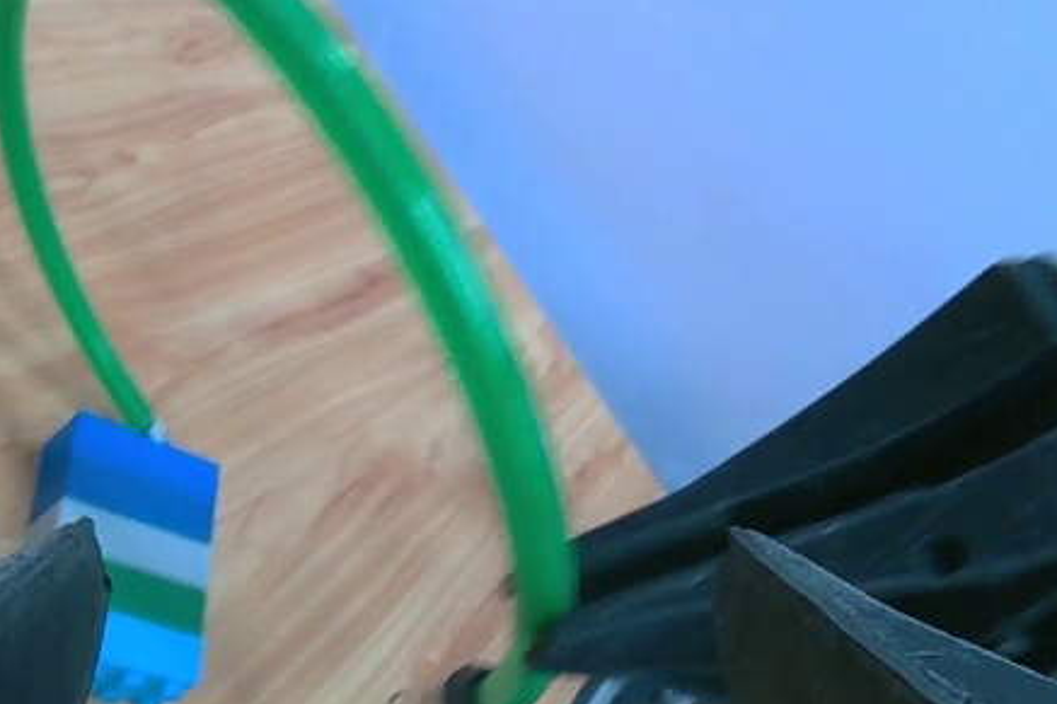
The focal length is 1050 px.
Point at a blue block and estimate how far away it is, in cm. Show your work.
Pixel: (119, 480)
Opposite edges: (107, 699), (130, 431)
Apparent size = √((130 − 107)² + (699 − 431)²) = 269 px
Real size ≈ 10.2 cm
Depth = focal length × real size ÷ apparent size = 1050 × 10.2 ÷ 269 = 39.8 cm
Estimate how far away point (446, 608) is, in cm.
53.9
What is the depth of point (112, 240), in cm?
49.5
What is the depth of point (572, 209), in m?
0.756
